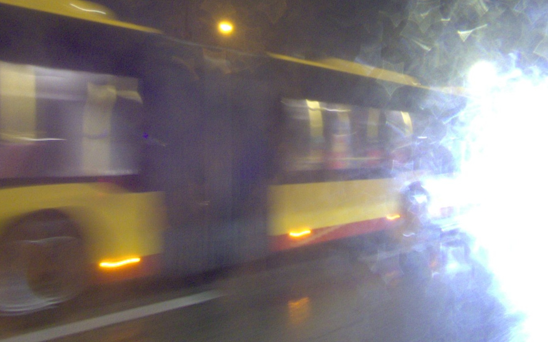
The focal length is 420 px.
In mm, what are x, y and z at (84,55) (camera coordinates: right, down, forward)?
(-1800, -1062, 3963)

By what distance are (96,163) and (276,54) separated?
8.62 ft

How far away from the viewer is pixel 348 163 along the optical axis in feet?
24.6

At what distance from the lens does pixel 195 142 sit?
4.73m

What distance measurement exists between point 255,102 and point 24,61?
8.29ft

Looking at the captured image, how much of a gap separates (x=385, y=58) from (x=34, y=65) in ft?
17.2

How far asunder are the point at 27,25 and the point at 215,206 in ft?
8.27

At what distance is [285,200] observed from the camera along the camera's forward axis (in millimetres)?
5558

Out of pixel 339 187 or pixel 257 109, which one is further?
pixel 339 187

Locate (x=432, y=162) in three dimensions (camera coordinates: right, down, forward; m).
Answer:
(3.14, -0.17, 8.18)

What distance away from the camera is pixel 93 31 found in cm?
399

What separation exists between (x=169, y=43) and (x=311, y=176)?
2451 millimetres

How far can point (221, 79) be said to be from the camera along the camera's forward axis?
4.94 metres

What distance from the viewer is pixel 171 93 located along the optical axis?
4602 millimetres

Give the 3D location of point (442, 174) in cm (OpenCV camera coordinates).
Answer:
(335, 6, 820)

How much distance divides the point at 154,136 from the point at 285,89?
1880 mm

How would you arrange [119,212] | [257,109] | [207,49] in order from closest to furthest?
[119,212] < [207,49] < [257,109]

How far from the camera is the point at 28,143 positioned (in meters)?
3.65

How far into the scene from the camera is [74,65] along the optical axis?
3.93m

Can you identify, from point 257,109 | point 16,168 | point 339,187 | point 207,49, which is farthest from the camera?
point 339,187

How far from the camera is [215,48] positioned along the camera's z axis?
4891 millimetres

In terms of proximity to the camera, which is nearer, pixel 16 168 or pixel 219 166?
pixel 16 168

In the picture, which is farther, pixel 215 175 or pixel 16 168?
pixel 215 175
